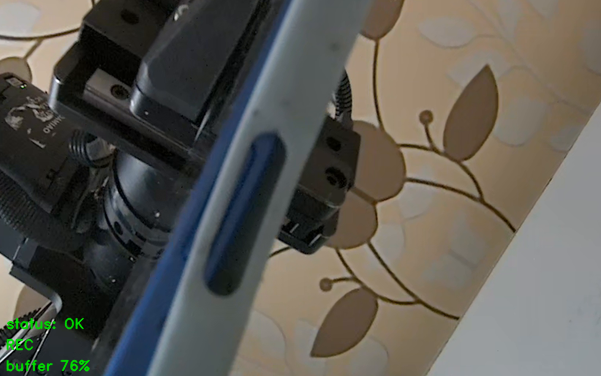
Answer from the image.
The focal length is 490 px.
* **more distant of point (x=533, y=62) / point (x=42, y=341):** point (x=533, y=62)
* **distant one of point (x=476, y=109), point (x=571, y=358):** point (x=476, y=109)
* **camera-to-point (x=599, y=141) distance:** 22 inches
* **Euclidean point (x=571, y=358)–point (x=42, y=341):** 16 inches
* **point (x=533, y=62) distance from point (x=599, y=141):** 6 inches
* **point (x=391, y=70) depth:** 25 inches
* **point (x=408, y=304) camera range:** 26 inches
